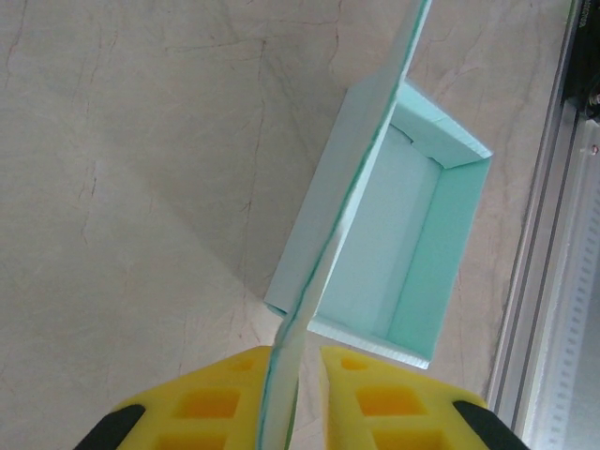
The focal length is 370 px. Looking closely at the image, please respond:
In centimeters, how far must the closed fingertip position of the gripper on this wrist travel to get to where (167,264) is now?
12.1

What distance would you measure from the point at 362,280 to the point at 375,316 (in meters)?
0.028

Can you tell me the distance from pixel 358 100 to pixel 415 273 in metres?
0.125

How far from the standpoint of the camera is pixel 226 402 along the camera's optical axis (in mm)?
70

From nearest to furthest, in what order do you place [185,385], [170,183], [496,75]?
[185,385], [170,183], [496,75]

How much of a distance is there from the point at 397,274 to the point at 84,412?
0.664 ft

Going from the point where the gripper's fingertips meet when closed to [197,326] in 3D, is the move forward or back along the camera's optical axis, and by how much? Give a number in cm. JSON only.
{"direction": "forward", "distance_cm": 10.7}

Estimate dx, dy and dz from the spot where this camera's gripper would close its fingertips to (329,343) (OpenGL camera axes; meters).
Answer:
(0.022, -0.041, -0.146)

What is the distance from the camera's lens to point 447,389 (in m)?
0.067

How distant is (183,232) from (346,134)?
0.367ft

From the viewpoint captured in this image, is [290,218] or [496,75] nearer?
[290,218]

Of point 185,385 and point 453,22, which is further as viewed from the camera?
point 453,22

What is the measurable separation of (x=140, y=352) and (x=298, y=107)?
16.5 centimetres

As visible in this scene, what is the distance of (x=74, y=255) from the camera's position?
172mm

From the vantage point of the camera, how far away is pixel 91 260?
17.6cm

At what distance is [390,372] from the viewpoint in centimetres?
7.4

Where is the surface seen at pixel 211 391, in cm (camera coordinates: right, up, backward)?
(-1.6, -3.2, -7.0)

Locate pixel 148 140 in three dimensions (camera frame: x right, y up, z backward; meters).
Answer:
(-0.075, 0.044, -0.188)

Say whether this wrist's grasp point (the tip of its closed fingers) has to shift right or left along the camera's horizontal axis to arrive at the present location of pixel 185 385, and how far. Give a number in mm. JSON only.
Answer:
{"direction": "left", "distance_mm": 22}

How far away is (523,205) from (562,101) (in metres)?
0.126

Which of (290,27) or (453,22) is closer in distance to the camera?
(290,27)

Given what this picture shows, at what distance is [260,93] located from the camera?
0.216m

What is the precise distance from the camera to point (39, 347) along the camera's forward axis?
0.166 meters

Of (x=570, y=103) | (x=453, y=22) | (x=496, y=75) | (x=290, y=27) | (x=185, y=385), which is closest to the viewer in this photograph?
(x=185, y=385)

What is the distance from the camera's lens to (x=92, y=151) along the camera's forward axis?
0.176m

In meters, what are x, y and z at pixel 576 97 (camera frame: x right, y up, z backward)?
(0.292, 0.133, -0.378)

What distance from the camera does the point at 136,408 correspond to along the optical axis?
6.2cm
